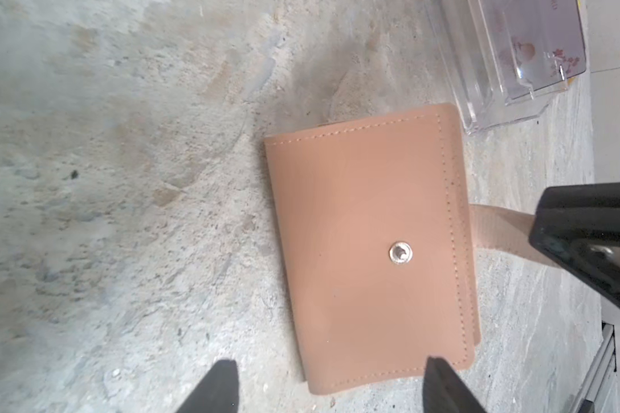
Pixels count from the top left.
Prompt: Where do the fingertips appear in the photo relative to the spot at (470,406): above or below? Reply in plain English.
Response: The fingertips appear above the spot at (470,406) in the photo.

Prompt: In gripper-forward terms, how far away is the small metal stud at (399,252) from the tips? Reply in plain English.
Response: Around 6.2 cm to go.

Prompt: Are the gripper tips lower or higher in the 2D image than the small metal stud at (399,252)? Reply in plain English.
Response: In the 2D image, the gripper tips appear lower than the small metal stud at (399,252).

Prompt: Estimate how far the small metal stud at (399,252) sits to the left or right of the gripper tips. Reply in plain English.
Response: Roughly 2.9 cm right for the small metal stud at (399,252).

